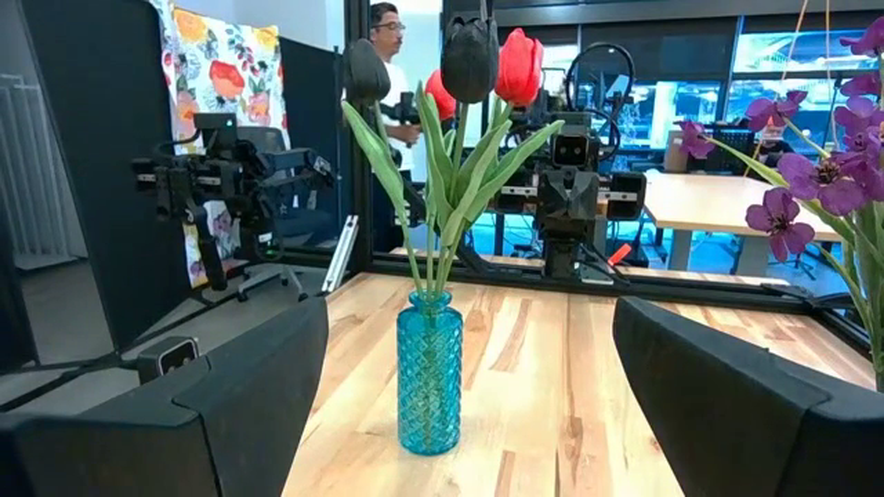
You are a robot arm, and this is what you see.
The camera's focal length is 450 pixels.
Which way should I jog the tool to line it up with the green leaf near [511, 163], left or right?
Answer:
right
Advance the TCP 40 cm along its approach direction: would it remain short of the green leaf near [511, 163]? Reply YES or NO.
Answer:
NO
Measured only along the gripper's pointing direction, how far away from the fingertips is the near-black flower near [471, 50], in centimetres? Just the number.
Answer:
18.0
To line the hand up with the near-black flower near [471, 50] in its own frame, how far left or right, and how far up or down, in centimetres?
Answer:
0.7 to the right, 7.0 up
